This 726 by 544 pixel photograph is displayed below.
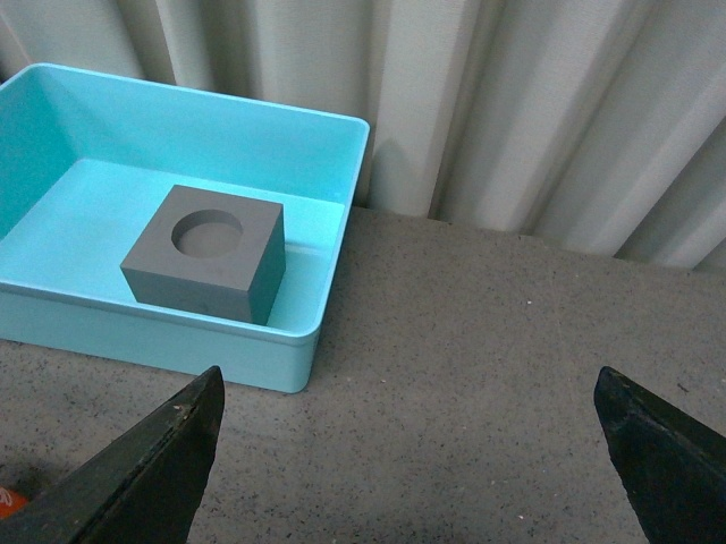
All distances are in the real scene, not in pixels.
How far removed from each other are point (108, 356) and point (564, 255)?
0.434 metres

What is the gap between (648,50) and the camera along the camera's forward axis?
373 mm

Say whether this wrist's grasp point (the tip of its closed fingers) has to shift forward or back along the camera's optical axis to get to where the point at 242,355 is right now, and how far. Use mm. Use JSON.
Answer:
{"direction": "forward", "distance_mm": 193}

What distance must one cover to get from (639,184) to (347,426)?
0.351m

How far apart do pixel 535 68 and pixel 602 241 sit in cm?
20.8

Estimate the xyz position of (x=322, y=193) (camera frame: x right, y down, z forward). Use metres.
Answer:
(-0.043, -0.089, 0.474)

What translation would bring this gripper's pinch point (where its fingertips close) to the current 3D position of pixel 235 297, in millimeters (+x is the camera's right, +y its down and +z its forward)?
(-95, -9, 206)

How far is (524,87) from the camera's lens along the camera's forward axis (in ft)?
1.278

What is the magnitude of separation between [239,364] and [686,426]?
10.63 inches

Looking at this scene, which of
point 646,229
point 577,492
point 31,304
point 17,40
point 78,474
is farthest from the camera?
point 646,229

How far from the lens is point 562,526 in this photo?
303 millimetres

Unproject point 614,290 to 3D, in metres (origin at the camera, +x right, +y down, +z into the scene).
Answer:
(0.251, 0.013, 0.450)

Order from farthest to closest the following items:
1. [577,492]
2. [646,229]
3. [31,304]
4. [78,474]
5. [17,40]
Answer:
[646,229]
[17,40]
[577,492]
[31,304]
[78,474]

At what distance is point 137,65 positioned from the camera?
417 mm

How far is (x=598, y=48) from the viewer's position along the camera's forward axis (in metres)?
0.342

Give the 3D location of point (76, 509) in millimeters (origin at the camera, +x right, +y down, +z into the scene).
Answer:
(-39, 31, 60)

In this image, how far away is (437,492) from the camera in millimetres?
308

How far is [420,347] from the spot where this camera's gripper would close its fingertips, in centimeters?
28.6

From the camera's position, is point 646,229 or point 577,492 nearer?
point 577,492

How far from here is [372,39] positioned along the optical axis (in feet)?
1.308

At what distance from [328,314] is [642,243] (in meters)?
0.366

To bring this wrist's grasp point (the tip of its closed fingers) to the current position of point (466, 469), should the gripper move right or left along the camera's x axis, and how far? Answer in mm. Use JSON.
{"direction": "right", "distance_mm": 66}

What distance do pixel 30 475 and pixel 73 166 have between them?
0.321 m

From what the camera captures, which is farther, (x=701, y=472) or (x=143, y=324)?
(x=143, y=324)

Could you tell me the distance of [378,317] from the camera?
1.301ft

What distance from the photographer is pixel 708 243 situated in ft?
1.504

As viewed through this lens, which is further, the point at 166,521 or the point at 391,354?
the point at 391,354
